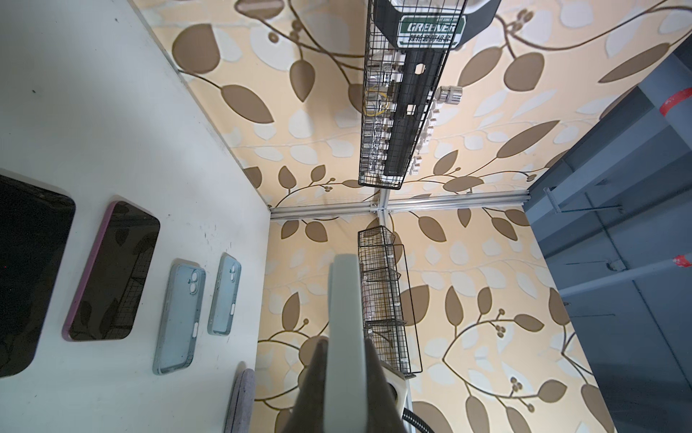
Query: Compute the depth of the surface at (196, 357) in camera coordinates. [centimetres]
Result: around 42.6 centimetres
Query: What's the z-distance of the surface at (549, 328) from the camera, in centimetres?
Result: around 71.4 centimetres
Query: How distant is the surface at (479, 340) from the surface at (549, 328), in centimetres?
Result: around 21.3 centimetres
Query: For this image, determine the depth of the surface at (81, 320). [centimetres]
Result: around 24.7 centimetres
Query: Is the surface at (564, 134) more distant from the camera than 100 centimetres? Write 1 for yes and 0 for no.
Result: 0
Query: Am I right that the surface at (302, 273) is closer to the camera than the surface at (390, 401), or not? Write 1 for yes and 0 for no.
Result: 0
